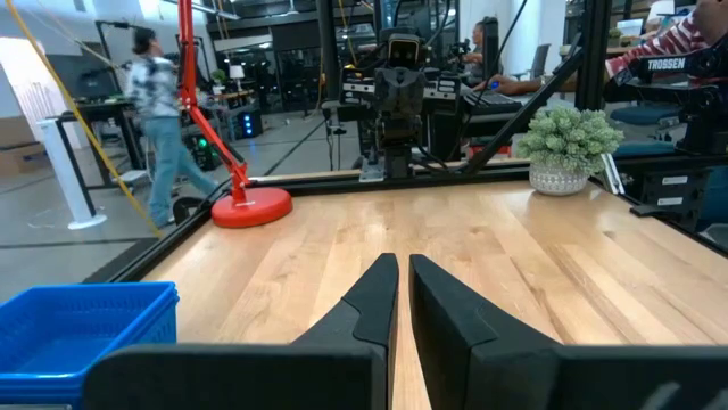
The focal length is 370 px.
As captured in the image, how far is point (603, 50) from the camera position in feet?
2.099

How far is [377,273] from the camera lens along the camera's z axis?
0.089 m

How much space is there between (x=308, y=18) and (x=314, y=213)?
13.660 ft

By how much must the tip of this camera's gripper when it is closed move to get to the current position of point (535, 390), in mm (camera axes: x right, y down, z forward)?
(8, 0, -70)

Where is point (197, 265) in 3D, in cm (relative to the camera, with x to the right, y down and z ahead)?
(-23.8, 8.0, 51.6)

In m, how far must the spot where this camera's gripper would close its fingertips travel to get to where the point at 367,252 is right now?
0.401

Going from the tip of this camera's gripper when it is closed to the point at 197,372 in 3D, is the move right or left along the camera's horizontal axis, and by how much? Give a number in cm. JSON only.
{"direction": "left", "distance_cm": 2.7}

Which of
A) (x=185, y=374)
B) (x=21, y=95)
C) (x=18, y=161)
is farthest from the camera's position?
(x=18, y=161)

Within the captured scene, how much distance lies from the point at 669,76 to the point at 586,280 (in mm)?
667

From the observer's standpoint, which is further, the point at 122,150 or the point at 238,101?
the point at 238,101

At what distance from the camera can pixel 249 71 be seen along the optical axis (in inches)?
174.01

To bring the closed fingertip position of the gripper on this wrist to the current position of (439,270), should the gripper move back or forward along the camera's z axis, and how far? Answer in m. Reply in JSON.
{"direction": "back", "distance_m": 0.018}

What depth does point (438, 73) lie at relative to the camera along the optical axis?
0.570m

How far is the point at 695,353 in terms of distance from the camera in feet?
0.114

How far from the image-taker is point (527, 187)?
2.250 feet

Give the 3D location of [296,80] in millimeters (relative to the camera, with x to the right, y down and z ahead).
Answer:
(-853, -1548, 4438)

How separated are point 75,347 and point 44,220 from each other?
396.6cm

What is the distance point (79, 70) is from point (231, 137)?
1505 millimetres

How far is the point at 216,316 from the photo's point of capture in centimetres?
40.1

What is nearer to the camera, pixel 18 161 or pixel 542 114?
pixel 542 114

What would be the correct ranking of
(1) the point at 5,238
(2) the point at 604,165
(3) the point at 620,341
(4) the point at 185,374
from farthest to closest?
1. (1) the point at 5,238
2. (2) the point at 604,165
3. (3) the point at 620,341
4. (4) the point at 185,374

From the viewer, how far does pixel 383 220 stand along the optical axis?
0.607 metres

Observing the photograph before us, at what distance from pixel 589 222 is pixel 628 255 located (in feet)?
0.322

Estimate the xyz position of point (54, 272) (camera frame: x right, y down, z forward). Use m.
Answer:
(-2.008, 0.410, 2.338)

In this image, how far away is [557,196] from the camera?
0.628 m

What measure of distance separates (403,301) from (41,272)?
291.4 centimetres
